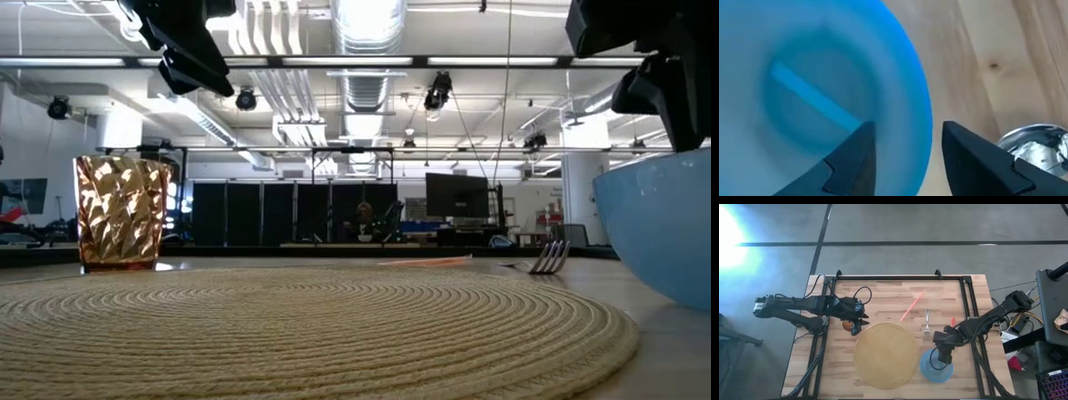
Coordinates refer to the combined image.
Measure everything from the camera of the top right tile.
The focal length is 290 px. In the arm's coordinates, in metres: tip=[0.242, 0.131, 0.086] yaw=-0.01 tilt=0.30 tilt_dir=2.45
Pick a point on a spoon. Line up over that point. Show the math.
Spoon: at (1051, 150)
Spot straight below the gripper: (935, 90)
Error right in the picture ≈ 0.074 m
Error up in the picture ≈ -0.033 m
Picture right, in the arm's axes = (cos(yaw), sin(yaw)) = (cos(-0.01), sin(-0.01)) = (1.000, -0.010)
Picture up, in the arm's axes = (-sin(yaw), cos(yaw)) = (0.010, 1.000)
Move = error right × picture right + error up × picture up = 0.074 × (1.000, -0.010) + (-0.033) × (0.010, 1.000) = (0.074, -0.034) m
New position = tip + move = (0.242, 0.131) + (0.074, -0.034) = (0.316, 0.097) m
Distance to move = √(0.074² + (-0.034)²) = 0.081 m
Already lined up (within 0.02 m)? 0.081 ≥ 0.02, so no
